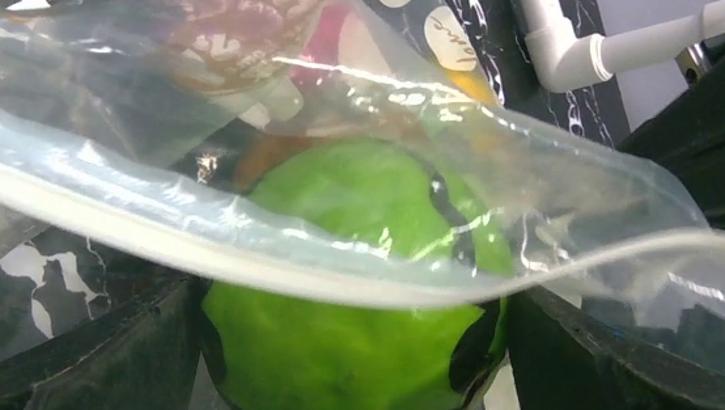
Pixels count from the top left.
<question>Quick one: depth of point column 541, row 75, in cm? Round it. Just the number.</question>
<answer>42</answer>
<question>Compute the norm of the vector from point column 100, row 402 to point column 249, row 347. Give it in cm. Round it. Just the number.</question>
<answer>3</answer>
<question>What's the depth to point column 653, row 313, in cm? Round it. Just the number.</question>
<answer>12</answer>
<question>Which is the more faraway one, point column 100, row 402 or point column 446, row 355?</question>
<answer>point column 446, row 355</answer>
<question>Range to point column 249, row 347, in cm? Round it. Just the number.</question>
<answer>12</answer>
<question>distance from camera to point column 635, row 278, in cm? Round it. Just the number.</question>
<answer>12</answer>
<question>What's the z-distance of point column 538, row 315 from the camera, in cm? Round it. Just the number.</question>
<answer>12</answer>
